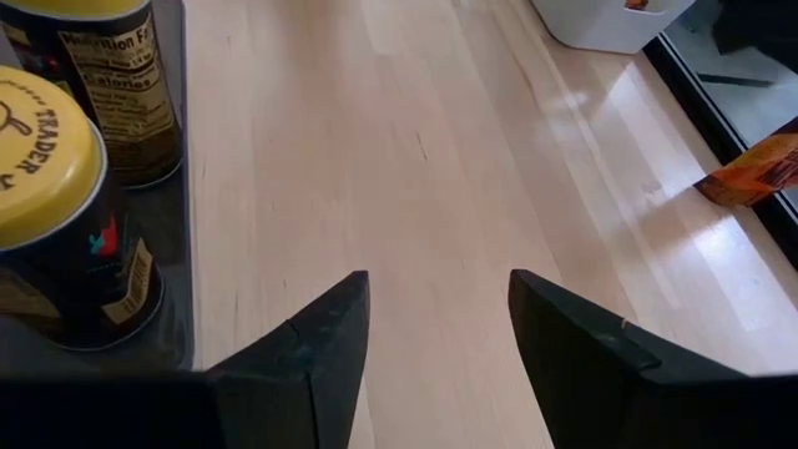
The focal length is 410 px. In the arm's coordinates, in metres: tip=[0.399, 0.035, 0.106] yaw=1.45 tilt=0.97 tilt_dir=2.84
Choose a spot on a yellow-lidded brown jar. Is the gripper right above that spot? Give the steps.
Yellow-lidded brown jar: pixel (81, 286)
Spot straight below the gripper: (362, 380)
Error right in the image ~ -0.099 m
Error up in the image ~ 0.005 m
Image right, in the arm's axes = (cos(yaw), sin(yaw)) = (cos(1.45), sin(1.45)) = (0.121, 0.993)
Image up, in the arm's axes = (-sin(yaw), cos(yaw)) = (-0.993, 0.121)
Move = error right * image right + error up * image up = -0.099 * (0.121, 0.993) + 0.005 * (-0.993, 0.121) = (-0.017, -0.098) m
New position = tip + move = (0.399, 0.035) + (-0.017, -0.098) = (0.382, -0.063) m
Length of the move = sqrt((-0.017)**2 + (-0.098)**2) = 0.099 m
Lined up (within 0.02 m)? 0.099 >= 0.02, so no
